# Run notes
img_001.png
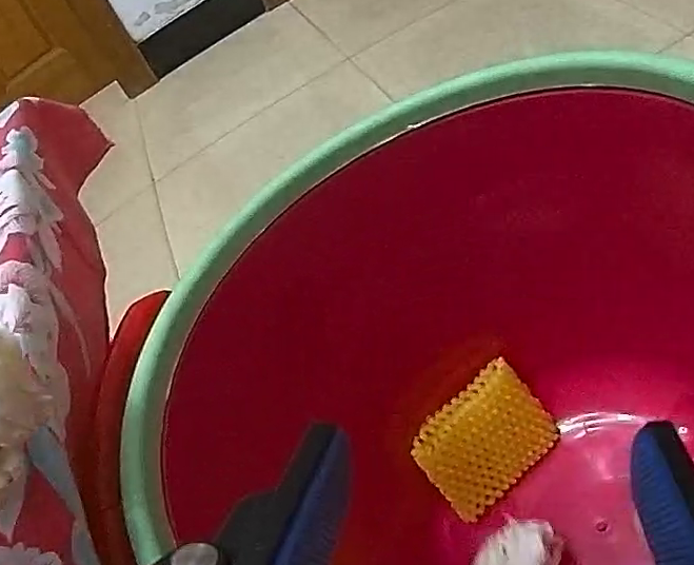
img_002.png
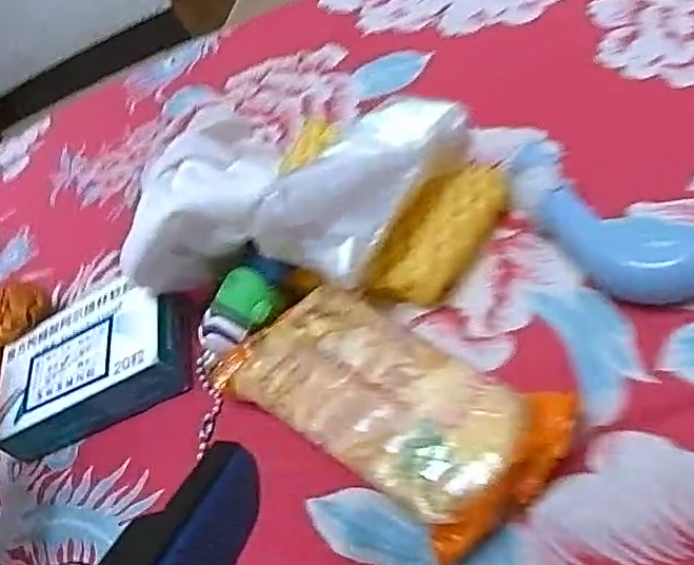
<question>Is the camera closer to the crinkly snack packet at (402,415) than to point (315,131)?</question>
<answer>yes</answer>
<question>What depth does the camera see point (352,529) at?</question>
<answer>around 16.4cm</answer>
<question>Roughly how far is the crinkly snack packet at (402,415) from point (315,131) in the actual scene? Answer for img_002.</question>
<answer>around 11.7cm</answer>
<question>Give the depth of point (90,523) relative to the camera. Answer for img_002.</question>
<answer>around 20.2cm</answer>
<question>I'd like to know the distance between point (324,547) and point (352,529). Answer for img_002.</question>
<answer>around 0.9cm</answer>
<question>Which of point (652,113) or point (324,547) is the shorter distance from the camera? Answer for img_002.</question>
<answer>point (324,547)</answer>
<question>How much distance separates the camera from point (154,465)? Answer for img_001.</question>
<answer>around 20.8cm</answer>
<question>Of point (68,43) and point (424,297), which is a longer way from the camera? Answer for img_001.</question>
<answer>point (68,43)</answer>
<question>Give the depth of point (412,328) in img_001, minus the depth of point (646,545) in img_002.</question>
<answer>20.2cm</answer>
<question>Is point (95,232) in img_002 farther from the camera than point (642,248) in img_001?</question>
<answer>yes</answer>
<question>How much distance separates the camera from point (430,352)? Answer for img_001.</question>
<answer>around 34.6cm</answer>
